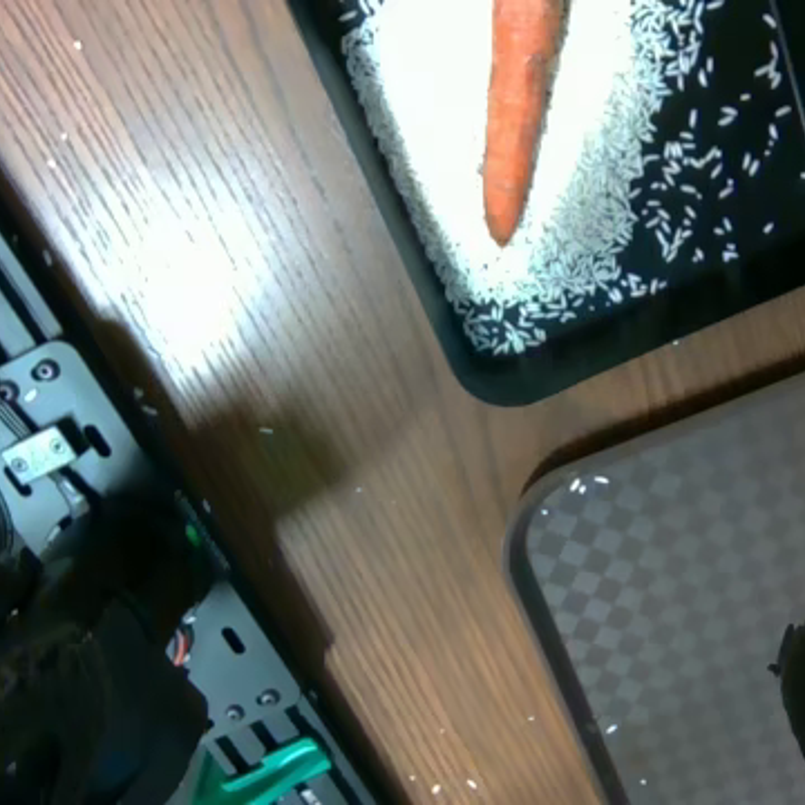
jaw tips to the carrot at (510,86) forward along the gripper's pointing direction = 22.6 centimetres.
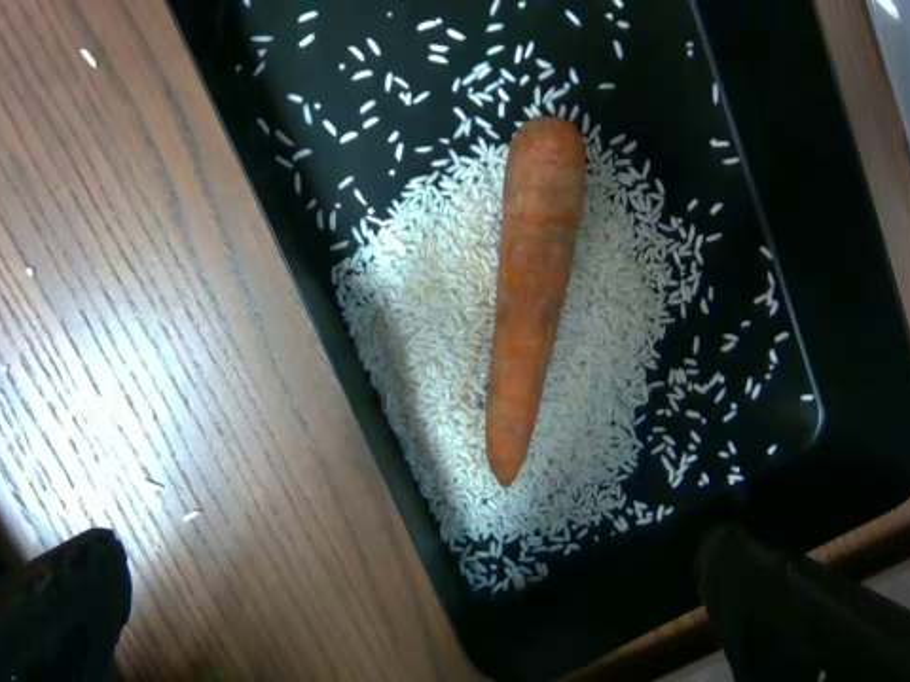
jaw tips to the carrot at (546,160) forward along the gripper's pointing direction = 13.7 centimetres.
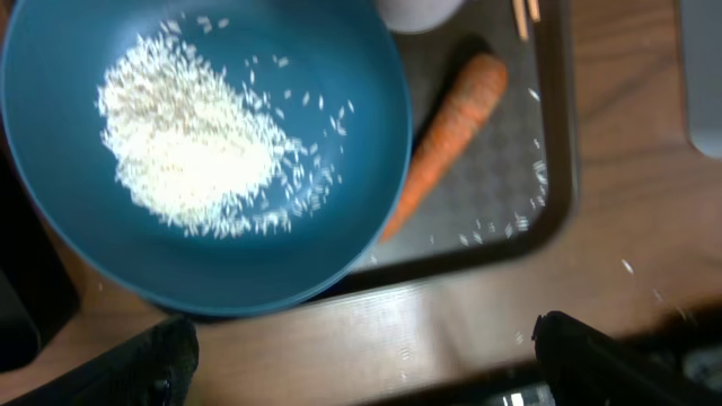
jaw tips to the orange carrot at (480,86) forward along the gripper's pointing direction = 13.7 centimetres.
